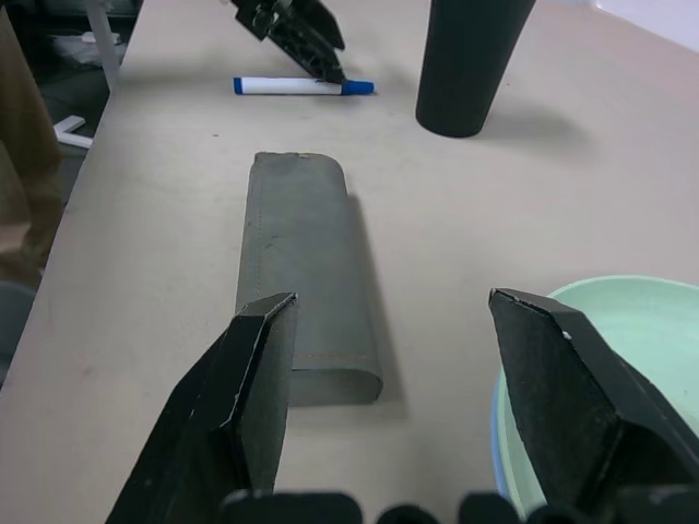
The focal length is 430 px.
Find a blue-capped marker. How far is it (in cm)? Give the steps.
Position in the image: (244, 86)
Edge pixels: (233, 85), (373, 87)
Apparent span = √((373 - 233)² + (87 - 85)²) = 140 px
Actual span ≈ 12.2 cm
Distance from the camera = focal length × actual span / apparent span = 430 × 12.2 / 140 = 37.5 cm
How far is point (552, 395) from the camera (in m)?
0.073
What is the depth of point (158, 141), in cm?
29.8
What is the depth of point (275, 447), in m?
0.078
